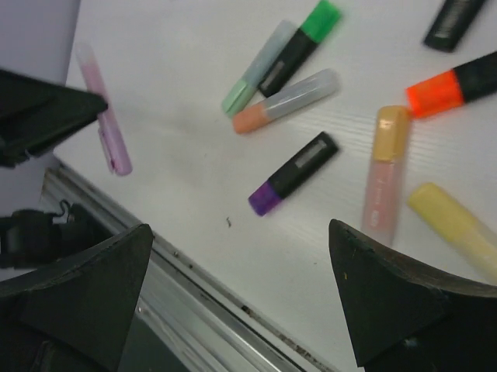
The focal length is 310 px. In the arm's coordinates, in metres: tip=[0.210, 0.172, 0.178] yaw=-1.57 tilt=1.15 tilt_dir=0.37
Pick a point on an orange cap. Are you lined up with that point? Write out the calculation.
Orange cap: at (437, 94)
Where the gripper would land if lowered vertically: (356, 228)
Error right in the picture ≈ 0.072 m
Error up in the picture ≈ 0.094 m
Picture right, in the arm's axes = (cos(yaw), sin(yaw)) = (cos(-1.57), sin(-1.57)) = (0.001, -1.000)
Picture up, in the arm's axes = (-sin(yaw), cos(yaw)) = (1.000, 0.001)
Move = error right · picture right + error up · picture up = 0.072 · (0.001, -1.000) + 0.094 · (1.000, 0.001) = (0.094, -0.072) m
New position = tip + move = (0.210, 0.172) + (0.094, -0.072) = (0.304, 0.100) m
Length of the move = √(0.094² + (-0.072)²) = 0.118 m
Lined up (within 0.02 m)? 0.118 ≥ 0.02, so no
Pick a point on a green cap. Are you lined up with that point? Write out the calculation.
Green cap: at (324, 15)
Where the gripper would land if lowered vertically: (356, 228)
Error right in the picture ≈ -0.008 m
Error up in the picture ≈ 0.193 m
Picture right, in the arm's axes = (cos(yaw), sin(yaw)) = (cos(-1.57), sin(-1.57)) = (0.001, -1.000)
Picture up, in the arm's axes = (-sin(yaw), cos(yaw)) = (1.000, 0.001)
Move = error right · picture right + error up · picture up = -0.008 · (0.001, -1.000) + 0.193 · (1.000, 0.001) = (0.193, 0.008) m
New position = tip + move = (0.210, 0.172) + (0.193, 0.008) = (0.403, 0.180) m
Length of the move = √(0.193² + 0.008²) = 0.193 m
Lined up (within 0.02 m)? 0.193 ≥ 0.02, so no
